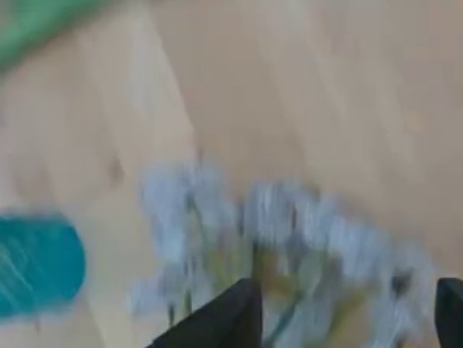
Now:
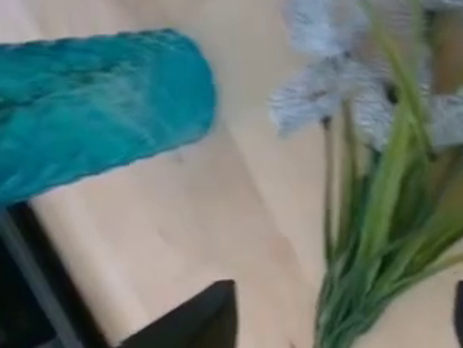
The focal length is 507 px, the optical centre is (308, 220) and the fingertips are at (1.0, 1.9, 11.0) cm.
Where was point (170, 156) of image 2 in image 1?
[28, 320]
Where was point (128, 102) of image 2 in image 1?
[5, 271]
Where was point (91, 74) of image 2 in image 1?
out of view
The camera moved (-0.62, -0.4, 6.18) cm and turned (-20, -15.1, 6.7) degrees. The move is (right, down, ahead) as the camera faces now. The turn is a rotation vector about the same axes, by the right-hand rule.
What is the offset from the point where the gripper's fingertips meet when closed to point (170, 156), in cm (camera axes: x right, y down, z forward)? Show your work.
In image 1: (28, 320)
Lens distortion: small, but the point shifts too little to triangulate reliably
Depth by eye ~ 25.6 cm
Right of the camera = (x - centre x) * depth / focal length = (170 - 308) * 25.6 / 507 = -7.0 cm
Down from the camera = (y - centre y) * depth / focal length = (156 - 220) * 25.6 / 507 = -3.2 cm
From the fingertips = (right, down, depth) - fingertips = (-7.0, -3.2, 25.6) - (1.0, 1.9, 11.0) = (-8.0, -5.1, 14.6) cm
Would closing now pinch that exact spot? no
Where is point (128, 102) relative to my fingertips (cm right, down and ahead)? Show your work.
In image 1: (5, 271)
Lens distortion: small
Corrected for the turn = (5, 271) rotated by (20, 15.1, -6.7) degrees = (160, 120)
Shift in x = 160 - 128 = 32 px
Pixels from centre = 160 - 308 = -148 px
Depth = (focal length * move right - pixels from centre * move ahead) / shift = (507 * (-0.62) - (-148) * 6.18) / 32 = (-314.34 - (-914.64)) / 32 = 600.3 / 32 = 18.8 cm
Right of the camera = (x - centre x) * depth / focal length = (128 - 308) * 18.8 / 507 = -6.7 cm
Down from the camera = (y - centre y) * depth / focal length = (102 - 220) * 18.8 / 507 = -4.4 cm
From the fingertips = (right, down, depth) - fingertips = (-6.7, -4.4, 18.8) - (1.0, 1.9, 11.0) = (-7.7, -6.3, 7.8) cm
Would closing now pinch that exact spot? no
